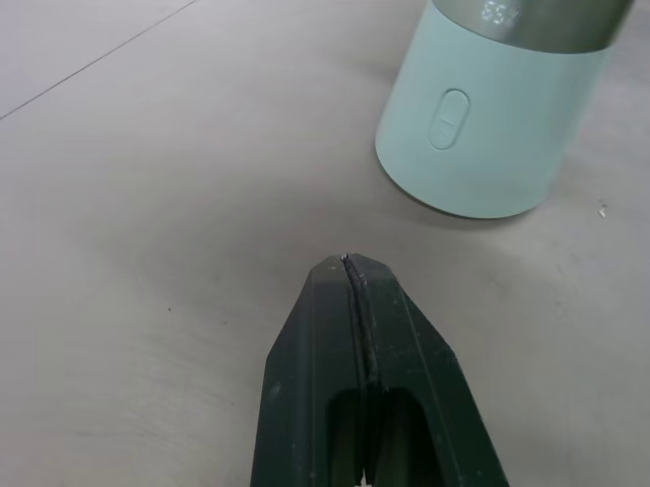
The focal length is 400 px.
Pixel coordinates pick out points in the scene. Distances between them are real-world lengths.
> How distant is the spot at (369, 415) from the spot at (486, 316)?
Around 9.2 cm.
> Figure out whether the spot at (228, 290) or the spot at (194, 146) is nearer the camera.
The spot at (228, 290).
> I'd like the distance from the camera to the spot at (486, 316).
Around 13.8 cm.
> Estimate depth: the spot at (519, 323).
Around 13.7 cm.
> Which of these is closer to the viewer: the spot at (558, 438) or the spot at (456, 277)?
The spot at (558, 438).
